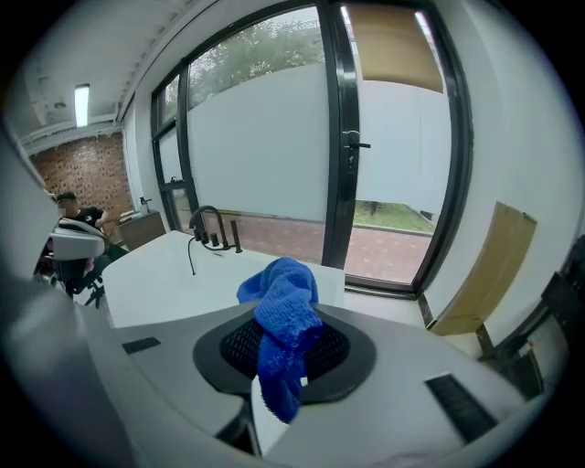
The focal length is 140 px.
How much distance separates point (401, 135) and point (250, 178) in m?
1.146

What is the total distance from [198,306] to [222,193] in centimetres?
105.3

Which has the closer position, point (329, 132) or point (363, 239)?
point (329, 132)

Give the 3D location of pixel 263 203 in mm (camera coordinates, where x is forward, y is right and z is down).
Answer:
(1167, -239, -270)

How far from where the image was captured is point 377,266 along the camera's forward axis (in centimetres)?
104.4

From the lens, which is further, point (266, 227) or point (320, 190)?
point (266, 227)

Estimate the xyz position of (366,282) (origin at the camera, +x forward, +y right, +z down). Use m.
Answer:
(1.088, 0.661, 0.428)

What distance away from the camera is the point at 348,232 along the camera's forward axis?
0.972 metres

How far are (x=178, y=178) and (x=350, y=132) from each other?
78.00 inches

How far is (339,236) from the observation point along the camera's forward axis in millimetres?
1011

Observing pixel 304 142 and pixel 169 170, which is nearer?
pixel 304 142

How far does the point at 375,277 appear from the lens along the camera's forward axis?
43.04 inches

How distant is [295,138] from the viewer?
2.786 feet

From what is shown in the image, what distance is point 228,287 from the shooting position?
81.8cm

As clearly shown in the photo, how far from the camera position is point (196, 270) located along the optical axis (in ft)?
3.051

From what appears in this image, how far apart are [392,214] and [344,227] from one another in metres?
0.362

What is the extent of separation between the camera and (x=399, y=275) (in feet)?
3.254
